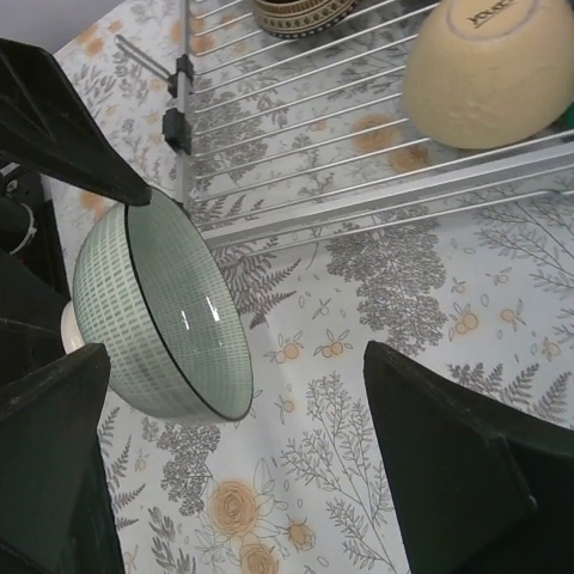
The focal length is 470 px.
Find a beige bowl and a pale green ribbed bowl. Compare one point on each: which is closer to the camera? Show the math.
Beige bowl: at (495, 66), depth ≈ 27.0 cm
Pale green ribbed bowl: at (195, 358), depth ≈ 23.2 cm
Compare the depths: 23.2 < 27.0
Answer: pale green ribbed bowl
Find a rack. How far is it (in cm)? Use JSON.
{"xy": [306, 154], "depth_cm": 42.2}
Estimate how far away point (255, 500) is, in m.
0.352
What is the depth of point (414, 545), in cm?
10.6
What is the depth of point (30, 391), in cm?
9.8
